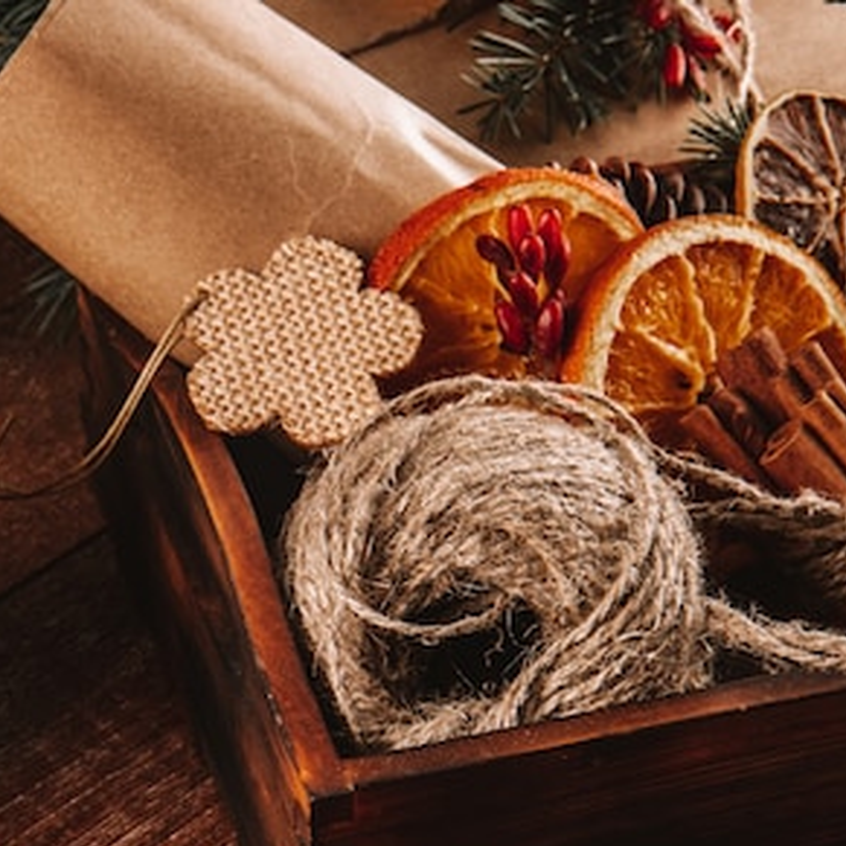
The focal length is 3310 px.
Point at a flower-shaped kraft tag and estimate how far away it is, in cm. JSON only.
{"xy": [297, 344], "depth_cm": 64.7}
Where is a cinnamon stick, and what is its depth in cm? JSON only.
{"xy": [812, 417], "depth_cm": 64.1}
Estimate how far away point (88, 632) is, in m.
0.716
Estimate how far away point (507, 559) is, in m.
0.620
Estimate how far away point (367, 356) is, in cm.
64.7
